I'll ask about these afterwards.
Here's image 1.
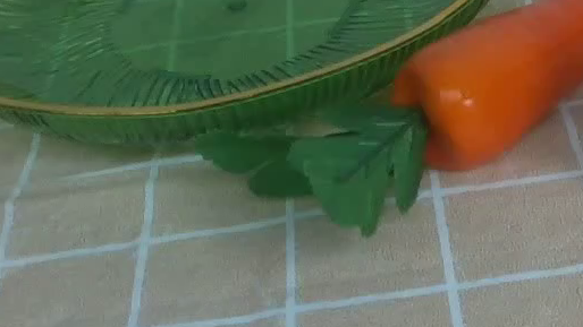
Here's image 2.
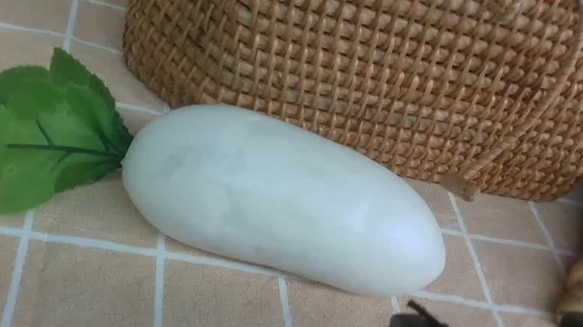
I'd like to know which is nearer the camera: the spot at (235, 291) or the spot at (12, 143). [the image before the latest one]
The spot at (235, 291) is the nearer one.
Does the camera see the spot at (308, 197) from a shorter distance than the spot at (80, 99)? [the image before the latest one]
Yes.
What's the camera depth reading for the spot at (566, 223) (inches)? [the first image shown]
12.2 in, roughly.
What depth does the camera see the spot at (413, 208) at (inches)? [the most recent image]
I'd say 9.8 in.
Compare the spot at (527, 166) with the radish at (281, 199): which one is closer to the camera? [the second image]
The radish at (281, 199) sits closer.
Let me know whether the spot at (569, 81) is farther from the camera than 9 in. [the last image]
Yes.
